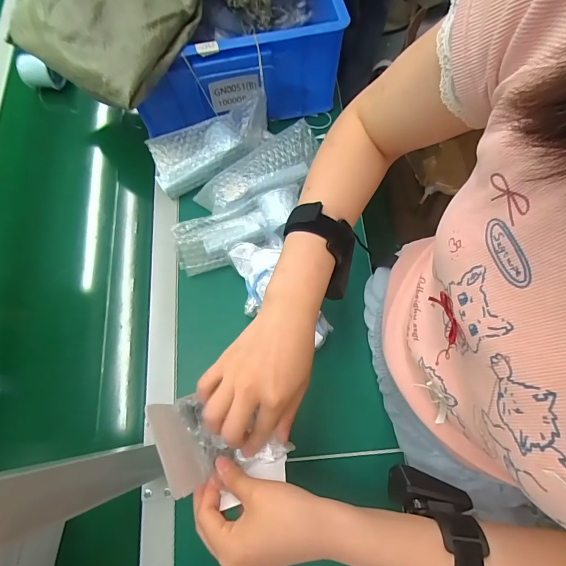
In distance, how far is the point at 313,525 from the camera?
25.9 centimetres

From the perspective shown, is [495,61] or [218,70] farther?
[218,70]

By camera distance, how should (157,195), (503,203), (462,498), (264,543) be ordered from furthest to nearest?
(157,195) → (462,498) → (264,543) → (503,203)

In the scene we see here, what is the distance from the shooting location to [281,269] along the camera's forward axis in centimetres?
31.2

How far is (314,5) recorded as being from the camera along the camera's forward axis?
2.039 feet

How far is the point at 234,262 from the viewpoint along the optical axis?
53.3 centimetres

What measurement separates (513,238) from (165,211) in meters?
0.537

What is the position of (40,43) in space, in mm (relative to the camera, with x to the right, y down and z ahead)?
(-307, -303, 457)

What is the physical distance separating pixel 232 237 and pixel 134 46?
265 mm

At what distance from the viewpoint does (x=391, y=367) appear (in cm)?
34.9

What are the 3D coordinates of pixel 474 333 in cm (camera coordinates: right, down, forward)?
(11.1, 2.9, 21.1)

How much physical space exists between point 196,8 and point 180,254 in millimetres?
333

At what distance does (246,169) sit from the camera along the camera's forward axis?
53.9 cm

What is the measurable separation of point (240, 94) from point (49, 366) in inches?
31.77

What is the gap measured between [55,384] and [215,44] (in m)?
0.869

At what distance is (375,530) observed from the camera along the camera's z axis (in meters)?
0.264

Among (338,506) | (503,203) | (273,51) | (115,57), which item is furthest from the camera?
(273,51)

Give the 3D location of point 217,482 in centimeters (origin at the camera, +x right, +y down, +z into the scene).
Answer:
(-5.4, 16.4, 29.7)

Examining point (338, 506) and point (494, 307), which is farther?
point (338, 506)

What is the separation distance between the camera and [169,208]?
0.605 metres

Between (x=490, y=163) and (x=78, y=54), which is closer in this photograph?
(x=490, y=163)

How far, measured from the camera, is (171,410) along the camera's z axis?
312 mm

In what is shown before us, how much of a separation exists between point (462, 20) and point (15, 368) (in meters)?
1.061
